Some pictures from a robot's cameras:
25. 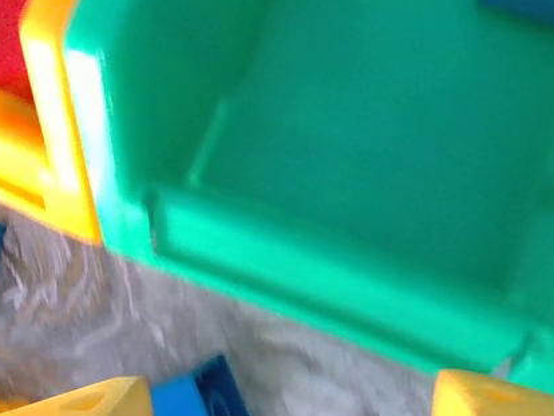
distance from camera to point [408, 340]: 12.6cm
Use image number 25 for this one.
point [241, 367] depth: 16.7cm
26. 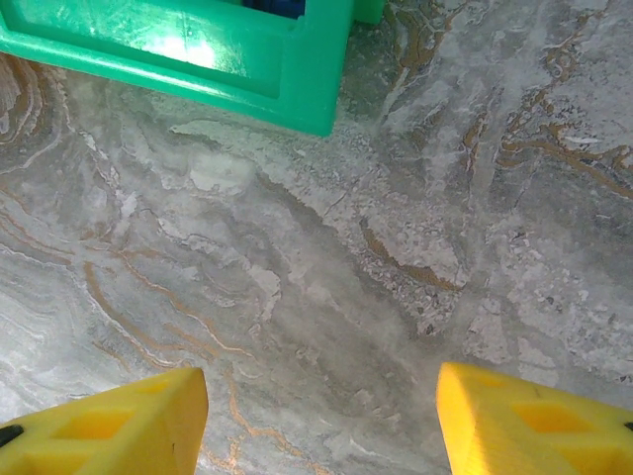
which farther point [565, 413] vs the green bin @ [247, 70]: the green bin @ [247, 70]
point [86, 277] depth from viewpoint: 14.4cm
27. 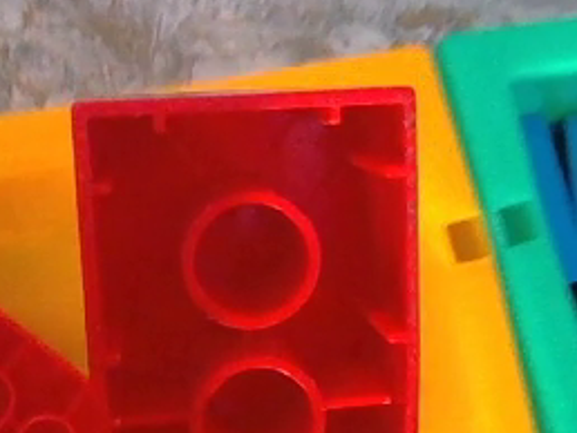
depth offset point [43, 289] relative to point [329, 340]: 11.0cm
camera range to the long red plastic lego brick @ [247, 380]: 8.6cm
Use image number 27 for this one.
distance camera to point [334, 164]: 8.5cm
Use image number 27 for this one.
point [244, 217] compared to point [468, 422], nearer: point [244, 217]
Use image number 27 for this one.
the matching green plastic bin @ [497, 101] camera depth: 15.4cm
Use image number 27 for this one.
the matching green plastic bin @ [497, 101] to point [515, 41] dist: 1.2cm
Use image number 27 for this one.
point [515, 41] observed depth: 15.7cm
